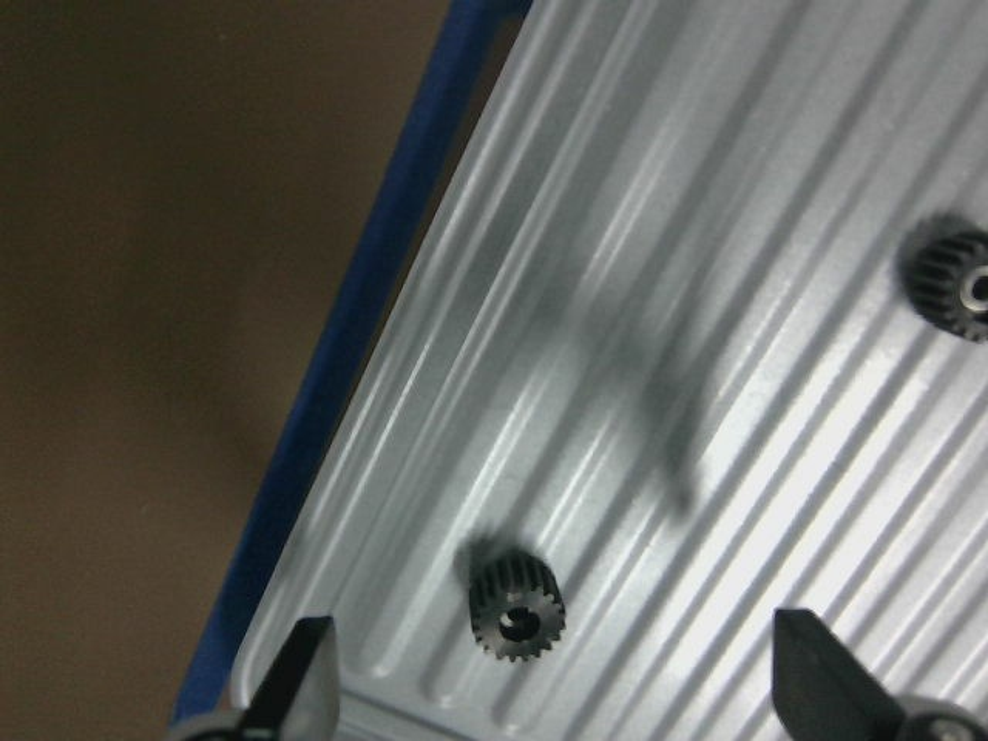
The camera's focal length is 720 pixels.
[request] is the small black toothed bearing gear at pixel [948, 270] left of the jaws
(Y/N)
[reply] N
